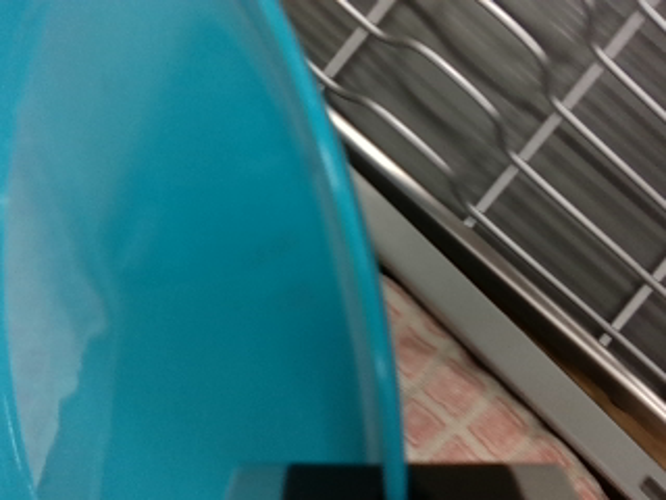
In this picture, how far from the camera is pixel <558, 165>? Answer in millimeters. I'd estimate 313 mm.
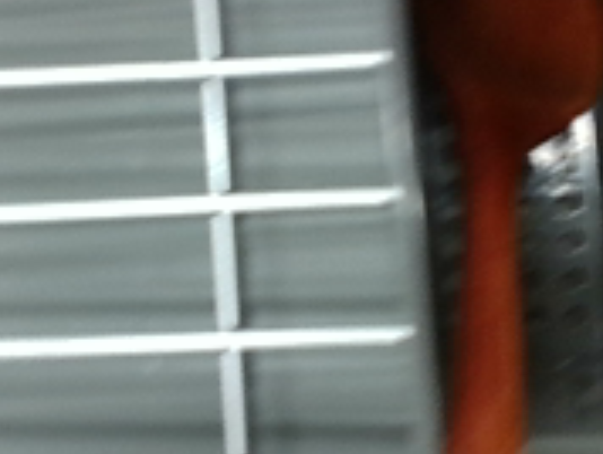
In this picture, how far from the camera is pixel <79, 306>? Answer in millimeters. I'd estimate 243 mm.
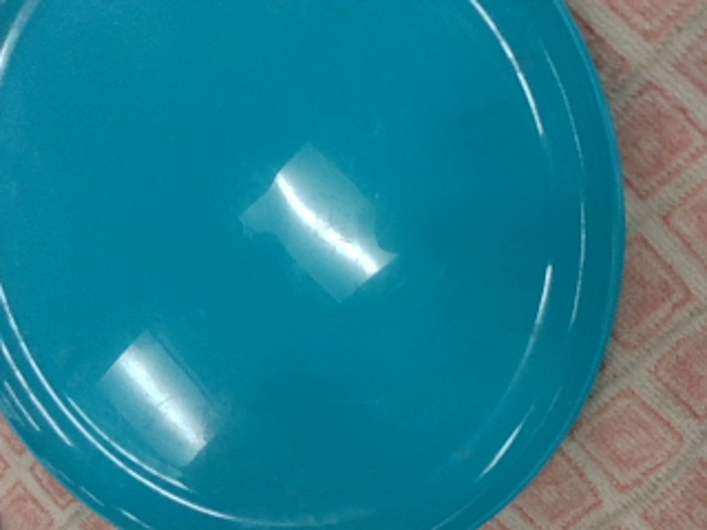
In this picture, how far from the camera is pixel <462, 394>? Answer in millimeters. I'd estimate 149 mm.
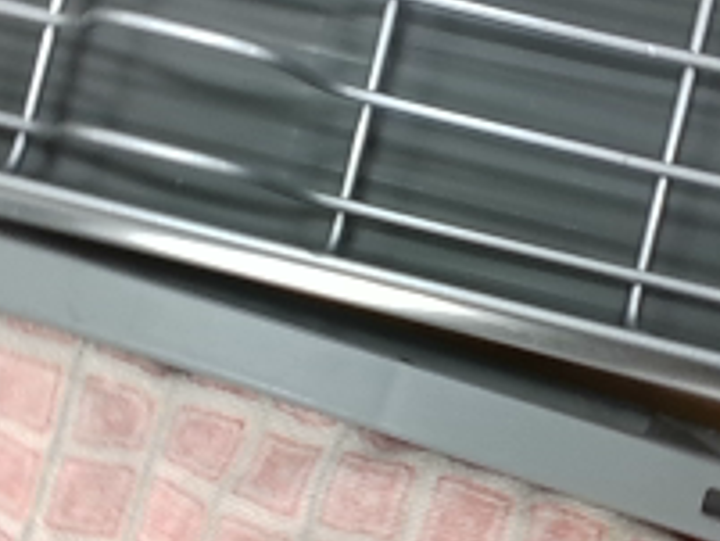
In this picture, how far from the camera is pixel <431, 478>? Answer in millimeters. I'd estimate 248 mm.
